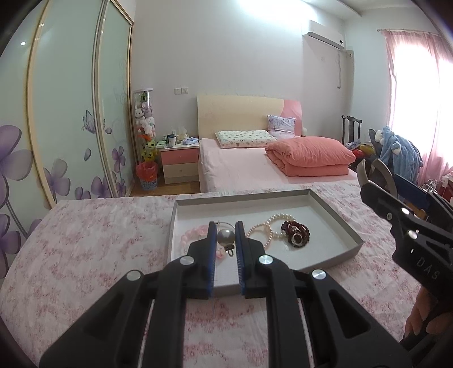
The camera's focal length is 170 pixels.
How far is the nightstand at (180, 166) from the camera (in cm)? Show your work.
Physical span ≈ 46.6 cm
Edges: (178, 143), (182, 182)
Span in pixels = sqrt((182 - 178)^2 + (182 - 143)^2) = 39 px
Distance = focal length * physical span / span in pixels = 170 * 46.6 / 39 = 203.1 cm
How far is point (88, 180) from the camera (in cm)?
103.8
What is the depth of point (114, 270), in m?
0.220
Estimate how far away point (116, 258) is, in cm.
24.3
